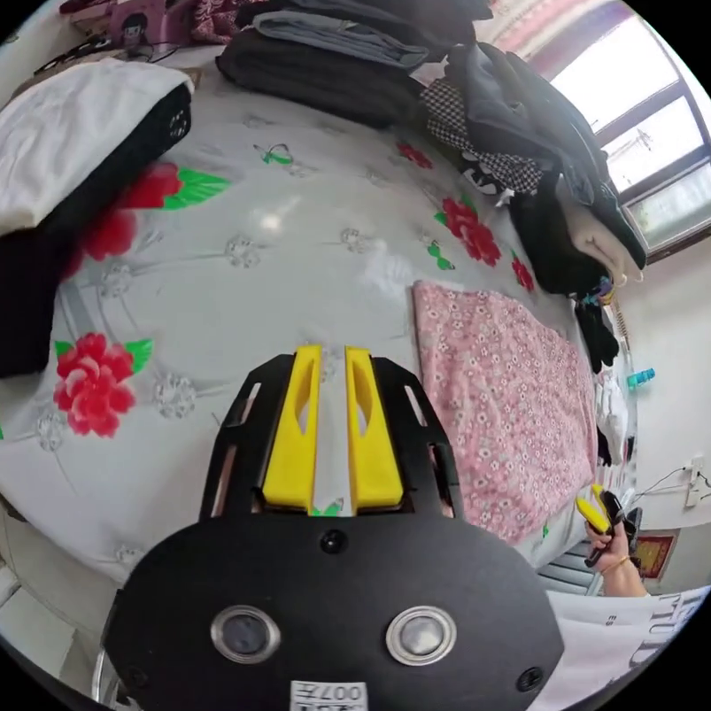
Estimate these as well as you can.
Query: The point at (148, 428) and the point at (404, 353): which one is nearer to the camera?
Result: The point at (148, 428), by the look of it.
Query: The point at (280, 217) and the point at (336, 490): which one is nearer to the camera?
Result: The point at (336, 490), by the look of it.
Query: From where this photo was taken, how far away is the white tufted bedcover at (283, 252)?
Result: Its depth is about 8.5 inches.
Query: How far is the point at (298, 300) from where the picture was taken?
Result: Approximately 8.4 inches.
